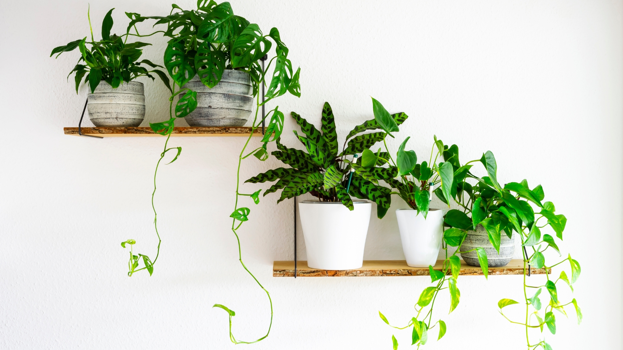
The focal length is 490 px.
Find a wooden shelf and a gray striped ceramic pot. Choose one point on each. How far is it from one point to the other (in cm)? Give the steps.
Wooden shelf: at (390, 268), depth ≈ 125.9 cm
Gray striped ceramic pot: at (222, 101), depth ≈ 121.9 cm
Difference across the image ≈ 59.7 cm
Depth difference = 125.9 − 121.9 = 4.0 cm
Straight-line distance = √(difference across the image² + depth difference²) = √(59.7² + 4.0²) = 59.8 cm
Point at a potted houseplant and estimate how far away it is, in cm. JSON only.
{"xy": [335, 186], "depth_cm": 119.2}
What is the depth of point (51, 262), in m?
1.384
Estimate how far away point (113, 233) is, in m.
1.389
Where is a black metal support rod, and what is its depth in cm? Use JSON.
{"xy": [295, 237], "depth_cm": 130.0}
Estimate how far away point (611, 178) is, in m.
1.453
